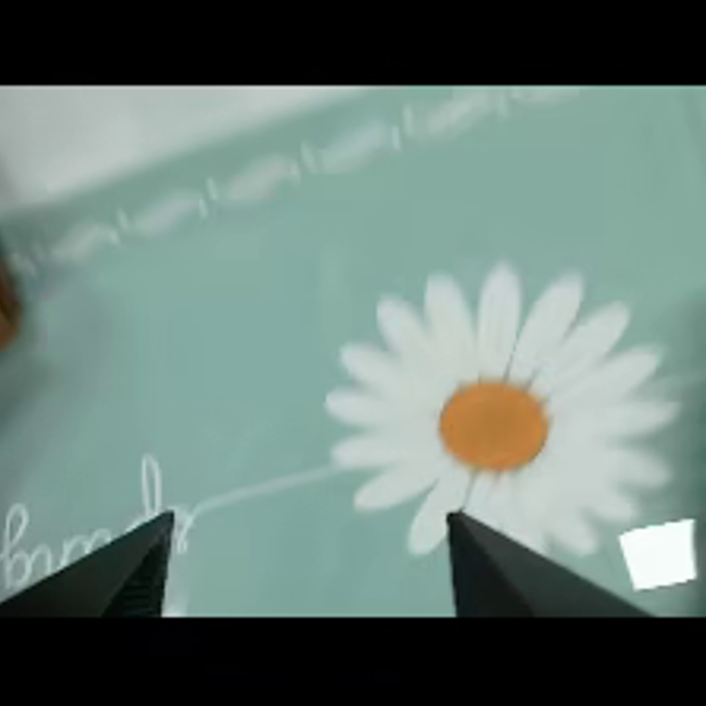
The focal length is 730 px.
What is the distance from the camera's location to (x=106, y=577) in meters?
0.143

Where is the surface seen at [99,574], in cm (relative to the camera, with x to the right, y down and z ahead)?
(-5.2, 4.6, 14.4)

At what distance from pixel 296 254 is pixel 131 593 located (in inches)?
6.08

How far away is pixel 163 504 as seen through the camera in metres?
0.312

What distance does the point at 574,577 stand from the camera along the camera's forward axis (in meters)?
0.151

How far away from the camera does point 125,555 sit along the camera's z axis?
155mm

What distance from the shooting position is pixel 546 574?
15.2 centimetres

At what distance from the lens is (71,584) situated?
0.139 m

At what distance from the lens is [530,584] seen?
0.148 meters

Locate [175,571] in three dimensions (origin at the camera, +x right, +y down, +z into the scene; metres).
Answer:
(-0.080, 0.099, 0.319)

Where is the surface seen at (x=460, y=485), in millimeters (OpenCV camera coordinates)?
(43, 53, 292)

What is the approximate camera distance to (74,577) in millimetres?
142

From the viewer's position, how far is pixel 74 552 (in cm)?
32.4
